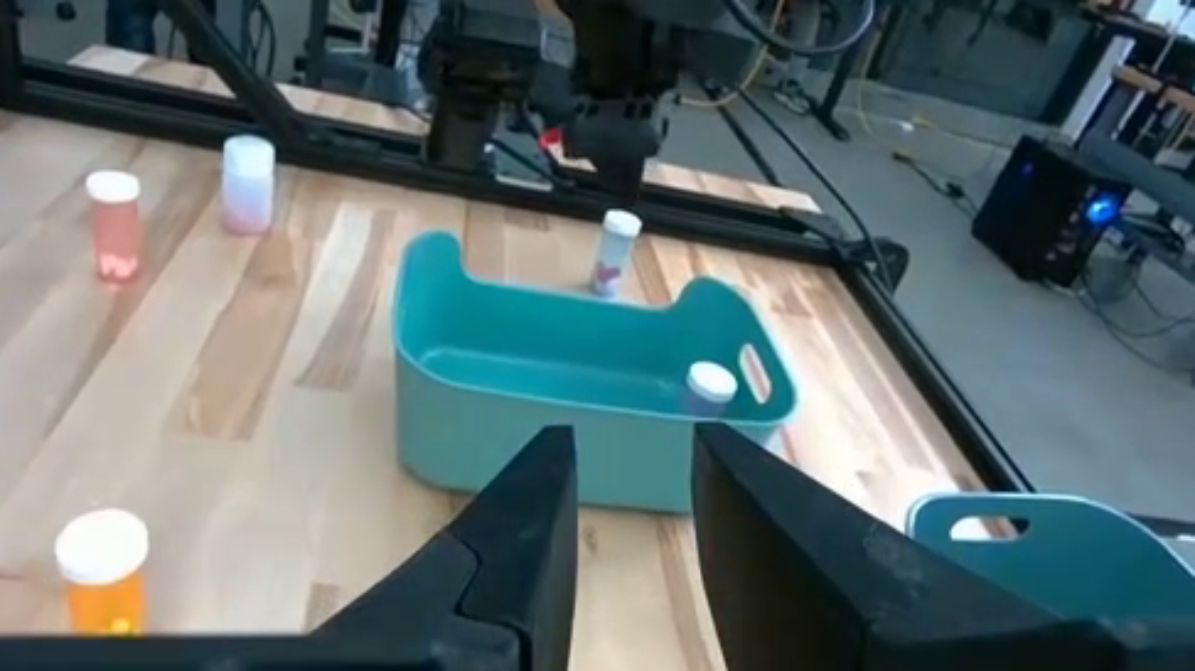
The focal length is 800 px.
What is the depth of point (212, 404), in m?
0.405
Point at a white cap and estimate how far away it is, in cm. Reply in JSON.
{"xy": [99, 546], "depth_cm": 25.9}
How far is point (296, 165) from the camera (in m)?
0.656
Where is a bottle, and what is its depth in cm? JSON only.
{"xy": [247, 197], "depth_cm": 53.7}
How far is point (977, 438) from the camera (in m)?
0.532
